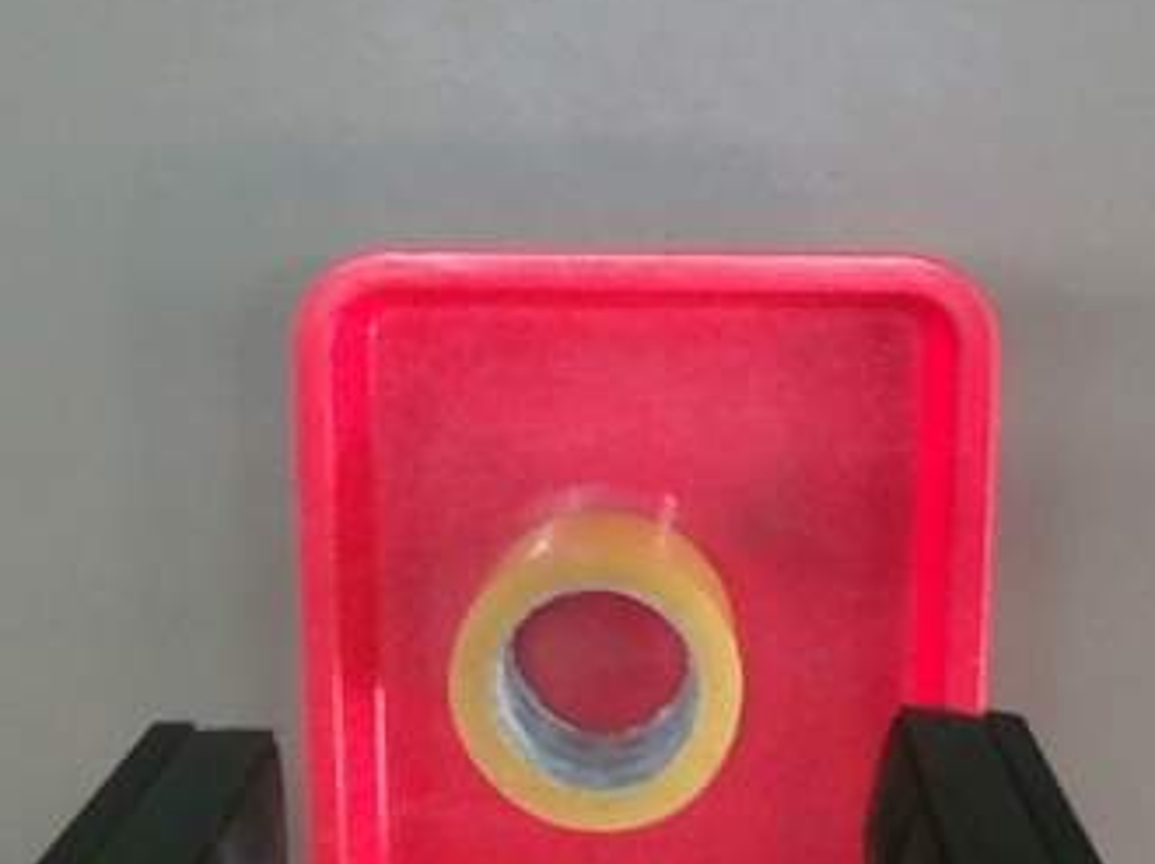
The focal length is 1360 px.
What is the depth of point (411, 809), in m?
0.562
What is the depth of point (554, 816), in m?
0.513
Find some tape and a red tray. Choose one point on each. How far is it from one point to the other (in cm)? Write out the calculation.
Tape: at (582, 781), depth ~ 51.7 cm
Red tray: at (778, 400), depth ~ 54.0 cm
Difference across the image ~ 16.4 cm
Depth difference = 54.0 - 51.7 = 2.3 cm
Total distance = sqrt(difference across the image**2 + depth difference**2) = sqrt(16.4**2 + 2.3**2) = 16.6 cm
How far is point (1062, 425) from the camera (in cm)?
54.1
